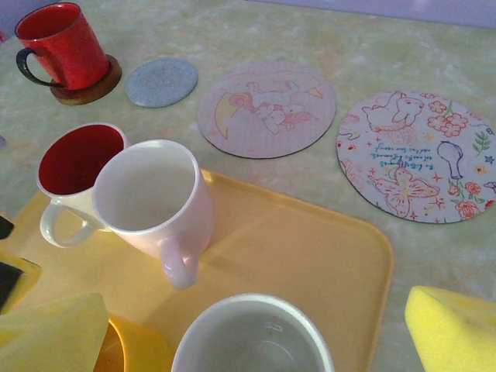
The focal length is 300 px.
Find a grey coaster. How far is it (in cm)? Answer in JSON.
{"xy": [160, 81], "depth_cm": 44.2}
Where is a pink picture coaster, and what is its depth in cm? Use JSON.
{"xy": [267, 108], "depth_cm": 39.2}
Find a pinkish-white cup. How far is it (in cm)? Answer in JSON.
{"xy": [155, 201], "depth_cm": 28.7}
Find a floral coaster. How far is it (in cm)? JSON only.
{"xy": [418, 155], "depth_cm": 32.7}
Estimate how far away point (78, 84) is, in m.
0.437
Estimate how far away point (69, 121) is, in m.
0.427
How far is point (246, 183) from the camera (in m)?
0.321
